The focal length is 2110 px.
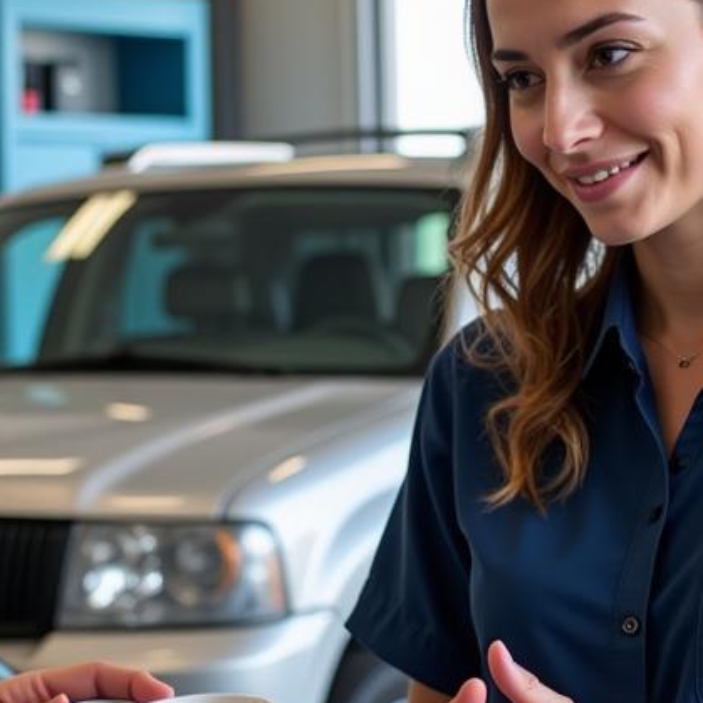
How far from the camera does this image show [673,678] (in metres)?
1.68

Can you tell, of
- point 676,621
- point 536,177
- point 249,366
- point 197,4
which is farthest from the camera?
point 197,4

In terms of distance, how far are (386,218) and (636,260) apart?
3070 mm

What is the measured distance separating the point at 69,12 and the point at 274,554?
26.4ft

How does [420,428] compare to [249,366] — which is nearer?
[420,428]

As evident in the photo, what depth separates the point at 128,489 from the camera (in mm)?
3963

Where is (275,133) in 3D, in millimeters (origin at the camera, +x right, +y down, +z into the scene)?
(-470, -1346, 13216)

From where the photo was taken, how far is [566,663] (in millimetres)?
1735

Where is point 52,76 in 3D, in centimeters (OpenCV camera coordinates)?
(-165, -152, 1178)

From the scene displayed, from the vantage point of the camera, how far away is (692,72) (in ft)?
5.83

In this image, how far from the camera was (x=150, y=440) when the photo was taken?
4144mm

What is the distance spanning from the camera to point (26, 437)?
4.24 m

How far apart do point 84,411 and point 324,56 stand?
8.65 meters

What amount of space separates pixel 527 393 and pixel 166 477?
7.23 ft

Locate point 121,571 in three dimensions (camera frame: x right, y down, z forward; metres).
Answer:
(-0.43, 0.41, 3.91)

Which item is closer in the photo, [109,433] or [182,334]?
[109,433]

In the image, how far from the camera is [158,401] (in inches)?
177

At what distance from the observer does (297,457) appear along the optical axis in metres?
4.06

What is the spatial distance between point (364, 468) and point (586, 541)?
241 cm

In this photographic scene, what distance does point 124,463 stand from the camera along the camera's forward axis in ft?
13.2

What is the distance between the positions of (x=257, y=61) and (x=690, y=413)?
463 inches

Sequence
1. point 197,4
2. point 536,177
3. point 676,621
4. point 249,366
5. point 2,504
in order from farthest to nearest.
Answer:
point 197,4 → point 249,366 → point 2,504 → point 536,177 → point 676,621

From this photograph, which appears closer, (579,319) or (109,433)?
(579,319)
